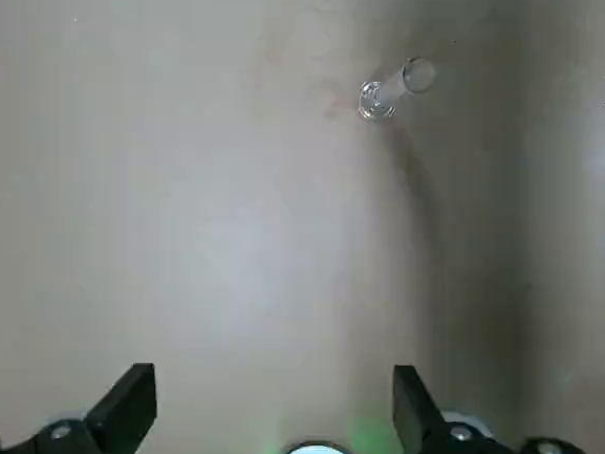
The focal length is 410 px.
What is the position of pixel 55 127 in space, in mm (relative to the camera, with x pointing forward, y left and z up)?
(614, 376, 151)

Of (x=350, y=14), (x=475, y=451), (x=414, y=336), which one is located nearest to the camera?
(x=475, y=451)

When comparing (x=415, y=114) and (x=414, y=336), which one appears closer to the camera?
(x=415, y=114)

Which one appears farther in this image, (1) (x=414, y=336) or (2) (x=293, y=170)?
(1) (x=414, y=336)

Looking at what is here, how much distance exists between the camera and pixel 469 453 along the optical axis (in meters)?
0.09

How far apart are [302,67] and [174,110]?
199mm

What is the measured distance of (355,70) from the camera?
1.941 feet

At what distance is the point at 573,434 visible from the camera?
0.71 meters

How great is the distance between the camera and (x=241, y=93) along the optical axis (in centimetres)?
60.1

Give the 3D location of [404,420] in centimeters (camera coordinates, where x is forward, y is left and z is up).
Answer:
(13.1, -3.3, -6.4)

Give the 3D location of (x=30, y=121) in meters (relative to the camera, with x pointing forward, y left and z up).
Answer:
(0.613, 0.412, 0.161)

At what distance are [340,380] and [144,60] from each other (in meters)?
0.60

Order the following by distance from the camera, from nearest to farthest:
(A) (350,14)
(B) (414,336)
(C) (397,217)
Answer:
(A) (350,14), (C) (397,217), (B) (414,336)

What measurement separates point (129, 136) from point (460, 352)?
63.8 centimetres

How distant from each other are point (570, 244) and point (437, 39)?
379 mm

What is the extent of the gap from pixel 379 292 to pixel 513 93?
1.169ft

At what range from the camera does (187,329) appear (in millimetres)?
682

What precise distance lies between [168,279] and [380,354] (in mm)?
376

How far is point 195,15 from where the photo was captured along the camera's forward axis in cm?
57.9

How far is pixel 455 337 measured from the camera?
26.61 inches

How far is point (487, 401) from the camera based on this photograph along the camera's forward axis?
2.297ft

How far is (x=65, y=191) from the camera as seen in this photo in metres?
0.63
